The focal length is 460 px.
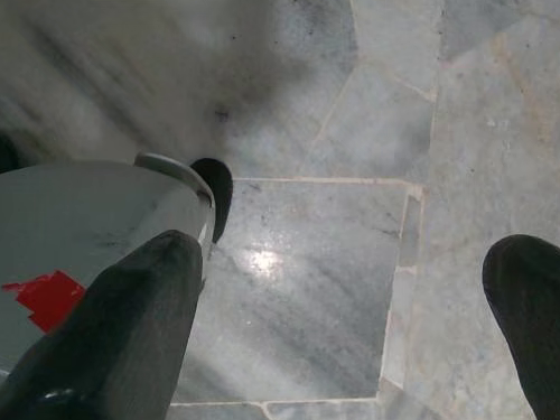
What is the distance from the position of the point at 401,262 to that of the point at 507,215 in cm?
17.4

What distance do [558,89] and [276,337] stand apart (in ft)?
1.745

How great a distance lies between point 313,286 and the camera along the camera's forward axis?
647mm

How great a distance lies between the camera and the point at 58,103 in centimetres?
59.6

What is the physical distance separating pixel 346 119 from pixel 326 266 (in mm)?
206

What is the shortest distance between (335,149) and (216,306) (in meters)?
0.274

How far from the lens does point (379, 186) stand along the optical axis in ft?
2.058

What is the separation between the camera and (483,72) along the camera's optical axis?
61.3 centimetres

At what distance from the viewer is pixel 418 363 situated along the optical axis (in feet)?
2.200

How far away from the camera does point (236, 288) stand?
640mm

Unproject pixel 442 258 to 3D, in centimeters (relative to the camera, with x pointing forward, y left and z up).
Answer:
(65.8, -24.2, -7.2)

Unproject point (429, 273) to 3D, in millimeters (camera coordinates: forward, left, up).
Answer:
(660, -223, -96)

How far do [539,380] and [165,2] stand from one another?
24.10 inches

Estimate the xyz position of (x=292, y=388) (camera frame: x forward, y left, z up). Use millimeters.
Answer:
(664, -20, -265)

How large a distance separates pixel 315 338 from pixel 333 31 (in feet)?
1.393

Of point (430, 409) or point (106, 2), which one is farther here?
point (430, 409)

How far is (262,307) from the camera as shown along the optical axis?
0.644m

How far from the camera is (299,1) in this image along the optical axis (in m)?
0.590

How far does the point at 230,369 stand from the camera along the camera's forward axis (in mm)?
653
